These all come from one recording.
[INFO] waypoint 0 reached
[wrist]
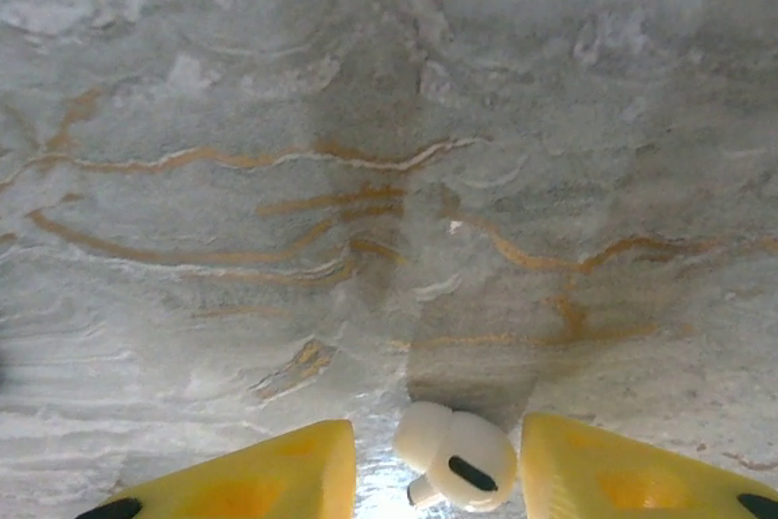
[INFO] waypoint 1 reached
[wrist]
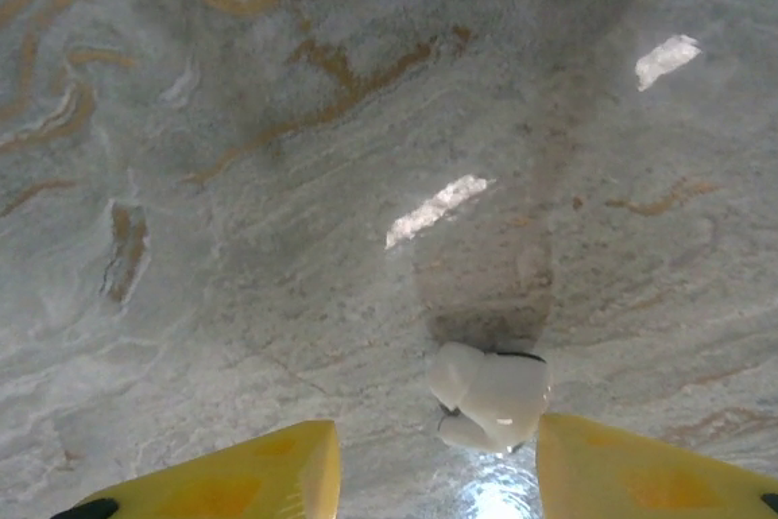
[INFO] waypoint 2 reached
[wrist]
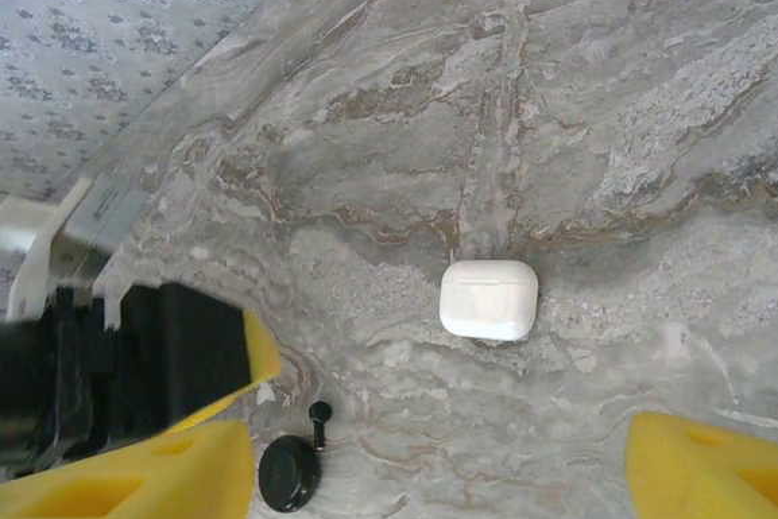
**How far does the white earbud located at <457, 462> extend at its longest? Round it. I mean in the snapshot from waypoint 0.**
0.02 m

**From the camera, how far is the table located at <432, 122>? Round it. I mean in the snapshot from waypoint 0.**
0.07 m

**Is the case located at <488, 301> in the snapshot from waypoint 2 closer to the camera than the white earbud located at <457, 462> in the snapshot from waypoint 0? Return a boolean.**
False

